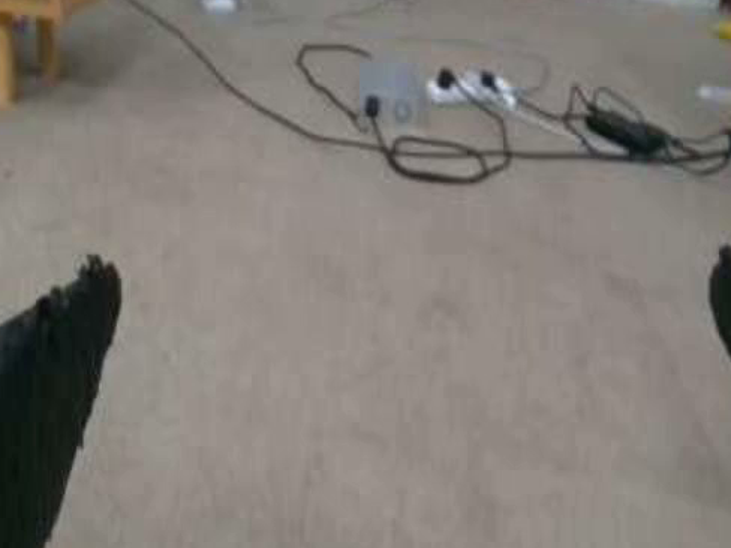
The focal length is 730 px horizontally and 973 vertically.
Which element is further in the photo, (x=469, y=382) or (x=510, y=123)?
(x=510, y=123)

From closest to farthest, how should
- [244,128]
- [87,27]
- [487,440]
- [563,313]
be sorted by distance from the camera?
[487,440], [563,313], [244,128], [87,27]

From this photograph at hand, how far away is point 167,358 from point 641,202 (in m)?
0.952

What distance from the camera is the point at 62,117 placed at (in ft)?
4.620

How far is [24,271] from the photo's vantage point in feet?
3.191

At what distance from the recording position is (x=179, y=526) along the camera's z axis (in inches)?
26.55

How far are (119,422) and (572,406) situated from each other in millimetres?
521

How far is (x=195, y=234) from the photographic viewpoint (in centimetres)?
111.0

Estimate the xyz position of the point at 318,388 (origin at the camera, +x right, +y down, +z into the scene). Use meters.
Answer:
(-0.055, 0.101, 0.854)

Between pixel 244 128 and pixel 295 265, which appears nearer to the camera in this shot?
pixel 295 265

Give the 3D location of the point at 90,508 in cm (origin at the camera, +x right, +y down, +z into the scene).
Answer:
(-25.7, 16.5, 67.8)

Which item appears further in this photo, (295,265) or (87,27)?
(87,27)

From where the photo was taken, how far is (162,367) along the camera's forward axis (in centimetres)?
85.2

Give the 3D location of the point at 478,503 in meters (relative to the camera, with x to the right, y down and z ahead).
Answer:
(0.114, 0.174, 0.736)

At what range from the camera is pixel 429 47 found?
2.107m

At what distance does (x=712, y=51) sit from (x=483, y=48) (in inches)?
35.13

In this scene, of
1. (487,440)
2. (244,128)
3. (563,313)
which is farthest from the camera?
(244,128)

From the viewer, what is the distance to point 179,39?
6.192ft

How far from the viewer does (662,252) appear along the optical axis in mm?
1237

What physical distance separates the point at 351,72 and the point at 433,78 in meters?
0.211

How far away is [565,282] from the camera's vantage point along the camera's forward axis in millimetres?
1123

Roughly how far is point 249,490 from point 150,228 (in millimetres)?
486

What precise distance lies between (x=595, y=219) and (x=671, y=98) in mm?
832
